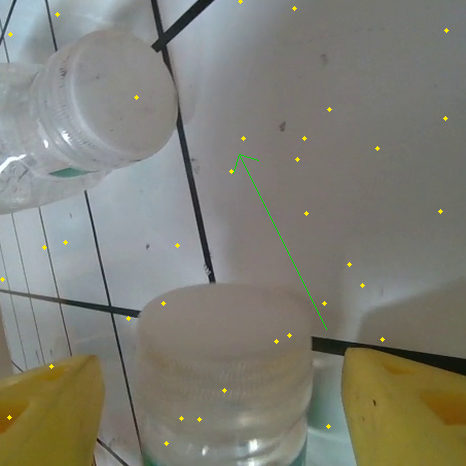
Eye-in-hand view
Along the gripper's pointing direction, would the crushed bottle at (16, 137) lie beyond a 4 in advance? no
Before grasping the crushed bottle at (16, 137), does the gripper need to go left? yes
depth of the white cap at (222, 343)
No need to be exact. 4 in
